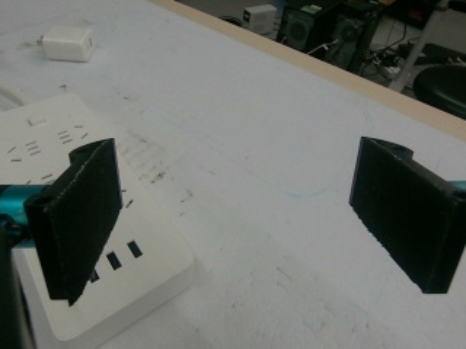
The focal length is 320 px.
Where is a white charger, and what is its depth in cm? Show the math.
Location: (69, 41)
Endpoints: (41, 43), (93, 43)
Size in the image = 93 - 41 = 52 px
Real size ≈ 6.1 cm
Distance = focal length * real size / size in the image = 320 * 6.1 / 52 = 37.5 cm
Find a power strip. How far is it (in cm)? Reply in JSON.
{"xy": [32, 134], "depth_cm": 26.0}
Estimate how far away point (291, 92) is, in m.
0.380
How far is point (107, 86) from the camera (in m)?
0.365
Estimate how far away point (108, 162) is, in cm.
10.5
